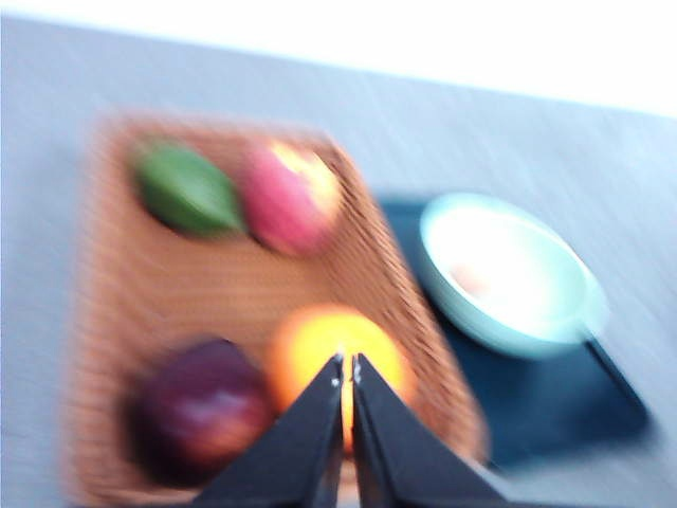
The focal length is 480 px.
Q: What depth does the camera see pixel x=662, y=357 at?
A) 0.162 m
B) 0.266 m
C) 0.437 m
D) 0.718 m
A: C
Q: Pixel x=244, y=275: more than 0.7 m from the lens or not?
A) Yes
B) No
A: B
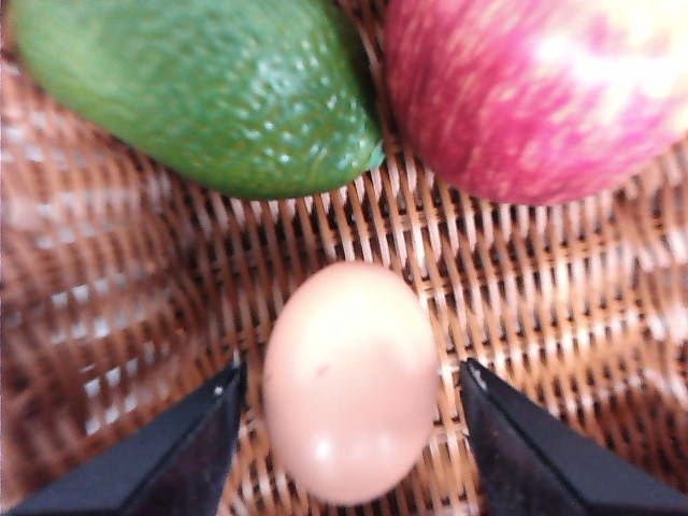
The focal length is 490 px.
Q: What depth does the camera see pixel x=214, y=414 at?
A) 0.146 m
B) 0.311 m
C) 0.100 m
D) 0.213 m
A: C
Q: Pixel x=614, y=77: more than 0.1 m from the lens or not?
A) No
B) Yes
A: A
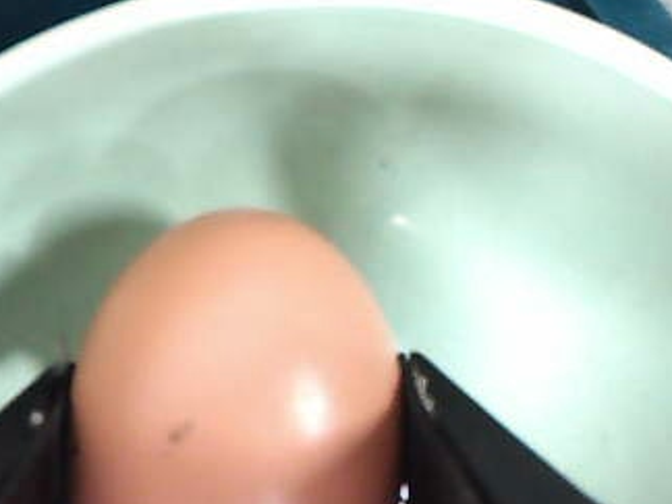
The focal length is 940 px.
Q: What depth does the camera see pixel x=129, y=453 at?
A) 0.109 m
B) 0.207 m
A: A
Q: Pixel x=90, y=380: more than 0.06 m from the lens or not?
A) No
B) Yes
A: B
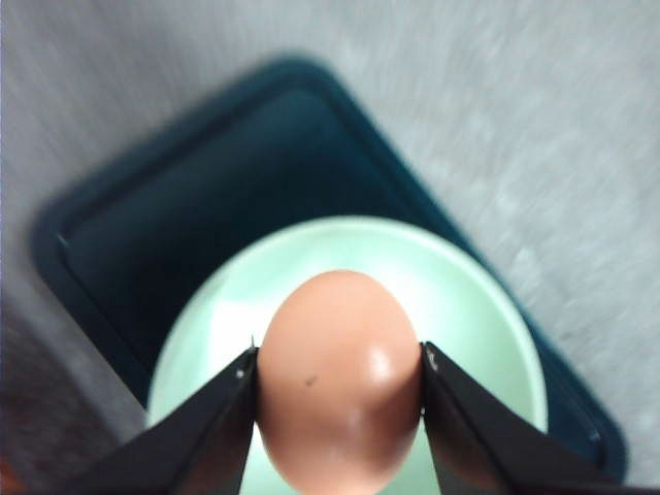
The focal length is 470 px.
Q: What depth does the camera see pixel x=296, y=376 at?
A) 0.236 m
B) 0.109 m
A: B
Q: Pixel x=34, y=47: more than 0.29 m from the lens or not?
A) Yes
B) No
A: B
